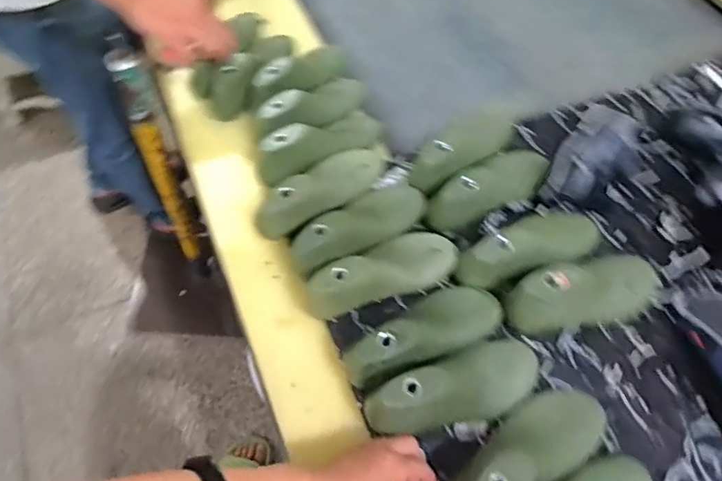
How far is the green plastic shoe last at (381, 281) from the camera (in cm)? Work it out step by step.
Edges: (306, 298), (457, 249)
Actual span ≈ 18.5 cm
Span in pixels = √((457 - 306)² + (298 - 249)²) = 159 px
Focal length ≈ 540 px
Distance = focal length × actual span / span in pixels = 540 × 18.5 / 159 = 62.8 cm
